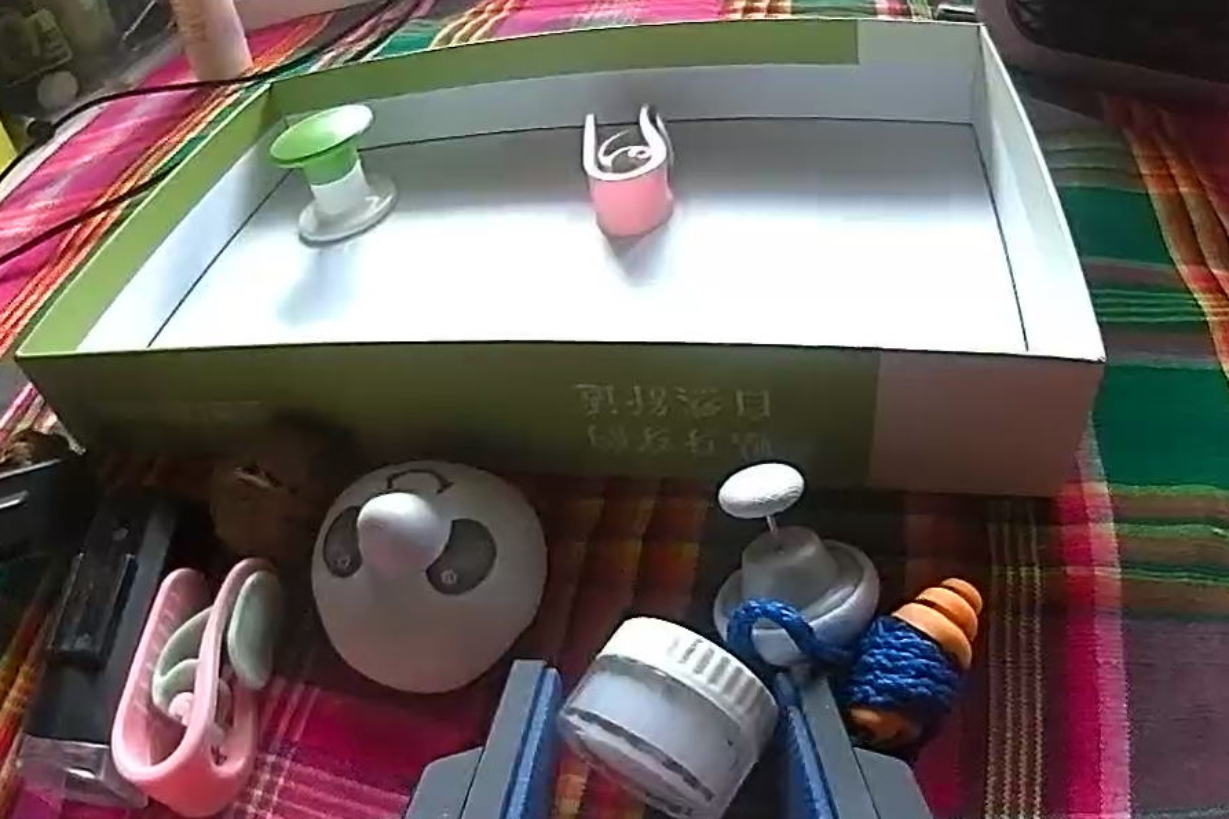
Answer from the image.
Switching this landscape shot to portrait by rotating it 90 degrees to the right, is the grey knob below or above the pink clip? below
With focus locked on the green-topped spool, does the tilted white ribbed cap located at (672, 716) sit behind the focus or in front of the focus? in front of the focus
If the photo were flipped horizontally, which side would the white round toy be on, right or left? right
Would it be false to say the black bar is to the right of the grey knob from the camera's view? yes
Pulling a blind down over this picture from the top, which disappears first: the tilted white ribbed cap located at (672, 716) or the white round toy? the white round toy
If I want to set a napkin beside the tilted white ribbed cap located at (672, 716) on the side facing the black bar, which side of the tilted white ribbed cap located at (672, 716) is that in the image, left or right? left
